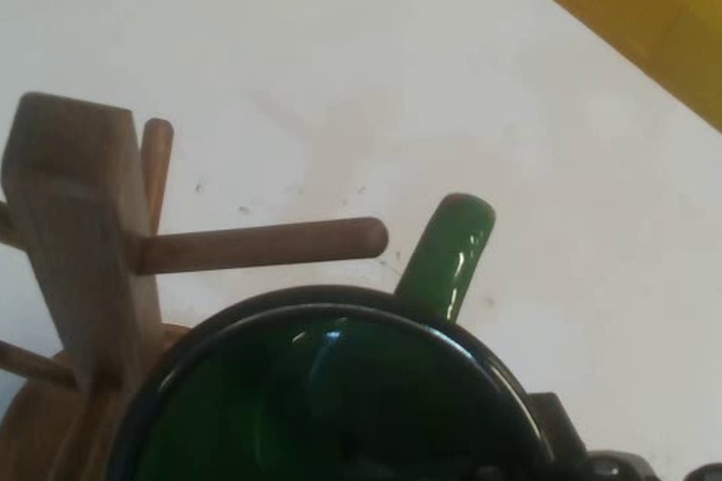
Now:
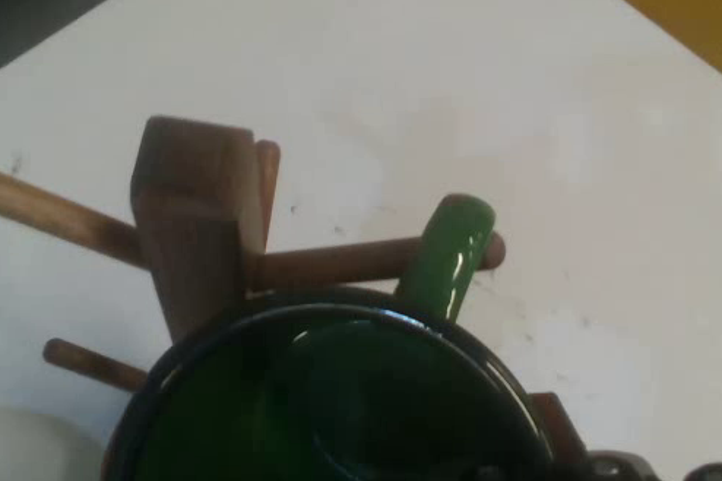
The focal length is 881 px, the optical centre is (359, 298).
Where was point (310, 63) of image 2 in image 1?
[217, 41]
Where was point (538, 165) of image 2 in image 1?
[445, 147]
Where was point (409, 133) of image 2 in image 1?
[317, 114]
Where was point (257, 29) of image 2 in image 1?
[163, 6]
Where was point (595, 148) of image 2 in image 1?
[501, 131]
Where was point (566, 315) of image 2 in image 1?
[469, 295]
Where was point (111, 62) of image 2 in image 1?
[9, 36]
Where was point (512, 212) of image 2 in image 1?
[418, 194]
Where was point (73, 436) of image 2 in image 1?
out of view
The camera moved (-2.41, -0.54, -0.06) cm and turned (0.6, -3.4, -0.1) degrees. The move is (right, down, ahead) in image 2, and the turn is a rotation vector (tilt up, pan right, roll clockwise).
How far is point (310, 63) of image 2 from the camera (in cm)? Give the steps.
In image 1: (217, 41)
Lens distortion: small
Without the rotation = (217, 41) rotated by (-0.6, 3.4, 0.1) degrees = (271, 53)
Disparity in x = 271 - 310 = -39 px
Pixels from centre = 271 - 359 = -88 px
Depth = (focal length · move right - pixels from centre · move ahead) / disparity = (881 · (-2.41) - (-88) · (-0.06)) / (-39) = (-2123.21 - 5.28) / (-39) = -2128.49 / (-39) = 54.6 cm
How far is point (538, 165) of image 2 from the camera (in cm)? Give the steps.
In image 1: (445, 147)
Lens distortion: small
Without the rotation = (445, 147) rotated by (-0.6, 3.4, 0.1) degrees = (498, 156)
Disparity in x = 498 - 538 = -40 px
Pixels from centre = 498 - 359 = 139 px
Depth = (focal length · move right - pixels from centre · move ahead) / disparity = (881 · (-2.41) - 139 · (-0.06)) / (-40) = (-2123.21 - (-8.34)) / (-40) = -2114.87 / (-40) = 52.9 cm
